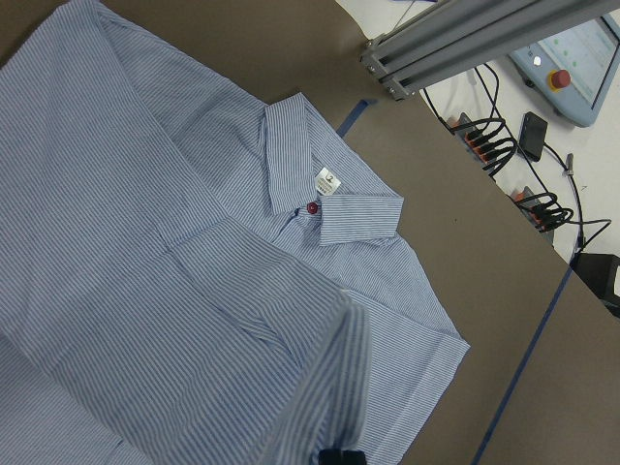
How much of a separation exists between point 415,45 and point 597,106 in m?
0.555

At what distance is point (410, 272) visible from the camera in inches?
20.29

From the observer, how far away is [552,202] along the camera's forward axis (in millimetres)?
705

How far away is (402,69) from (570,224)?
1.694 feet

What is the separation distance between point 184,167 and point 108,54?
11.0 cm

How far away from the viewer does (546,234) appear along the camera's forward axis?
2.351 ft

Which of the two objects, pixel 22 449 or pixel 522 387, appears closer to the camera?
pixel 22 449

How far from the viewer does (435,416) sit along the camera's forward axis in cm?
54.1

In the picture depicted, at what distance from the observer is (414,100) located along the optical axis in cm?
52.1

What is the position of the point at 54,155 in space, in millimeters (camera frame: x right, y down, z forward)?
(-204, -64, 359)

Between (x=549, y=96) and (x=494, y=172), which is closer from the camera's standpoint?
(x=494, y=172)

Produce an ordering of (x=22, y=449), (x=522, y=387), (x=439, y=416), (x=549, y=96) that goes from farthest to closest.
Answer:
1. (x=549, y=96)
2. (x=522, y=387)
3. (x=439, y=416)
4. (x=22, y=449)

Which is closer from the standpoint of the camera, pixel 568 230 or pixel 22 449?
pixel 22 449

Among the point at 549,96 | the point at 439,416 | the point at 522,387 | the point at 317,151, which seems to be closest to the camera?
the point at 317,151

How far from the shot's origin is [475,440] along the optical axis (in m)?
0.570

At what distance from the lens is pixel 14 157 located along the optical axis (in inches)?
13.63

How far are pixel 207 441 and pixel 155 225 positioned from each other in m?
0.183

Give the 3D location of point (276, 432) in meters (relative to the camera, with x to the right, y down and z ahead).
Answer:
(-0.013, 0.074, 0.168)

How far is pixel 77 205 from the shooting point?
1.200 ft

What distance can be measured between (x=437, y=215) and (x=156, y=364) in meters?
0.354

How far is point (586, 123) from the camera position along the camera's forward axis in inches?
31.02

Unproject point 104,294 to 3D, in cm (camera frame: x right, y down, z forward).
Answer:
(-17.1, 5.0, 37.4)

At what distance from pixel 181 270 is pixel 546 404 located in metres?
0.544
